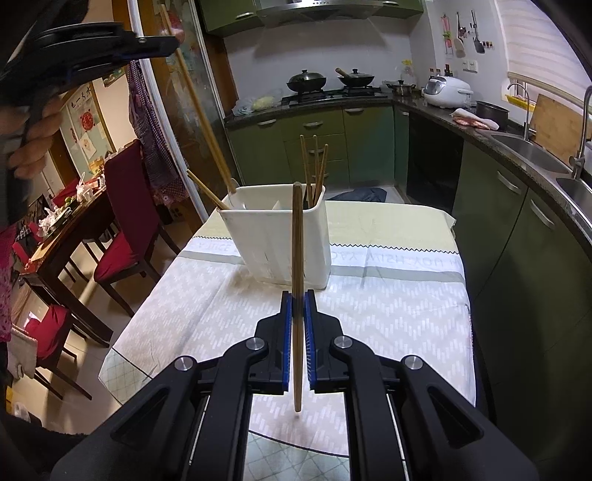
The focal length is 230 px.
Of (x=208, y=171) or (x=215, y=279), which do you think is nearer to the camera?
(x=215, y=279)

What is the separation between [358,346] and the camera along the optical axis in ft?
0.24

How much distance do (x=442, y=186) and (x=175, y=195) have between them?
156.9 cm

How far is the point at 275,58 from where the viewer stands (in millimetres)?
1564

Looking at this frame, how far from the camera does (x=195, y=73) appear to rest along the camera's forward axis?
3.621ft

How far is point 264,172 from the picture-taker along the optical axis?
1839 mm

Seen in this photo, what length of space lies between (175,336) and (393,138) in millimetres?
1862

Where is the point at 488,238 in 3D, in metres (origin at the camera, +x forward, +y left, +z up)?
(0.653, -0.768, 0.023)

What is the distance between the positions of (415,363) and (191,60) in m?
1.75

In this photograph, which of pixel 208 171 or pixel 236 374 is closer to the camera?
pixel 236 374

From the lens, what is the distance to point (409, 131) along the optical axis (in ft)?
4.04

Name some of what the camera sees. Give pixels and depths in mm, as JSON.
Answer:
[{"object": "white holder", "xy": [281, 236], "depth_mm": 299}]

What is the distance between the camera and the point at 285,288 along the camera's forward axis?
38.1 cm

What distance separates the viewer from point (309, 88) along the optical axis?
150.1 cm

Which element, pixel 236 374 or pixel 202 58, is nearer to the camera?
pixel 236 374

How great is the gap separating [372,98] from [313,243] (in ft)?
5.35

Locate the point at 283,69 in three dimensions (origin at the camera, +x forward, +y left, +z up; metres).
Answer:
(1.640, 0.095, 1.605)

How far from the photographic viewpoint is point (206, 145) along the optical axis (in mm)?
1304
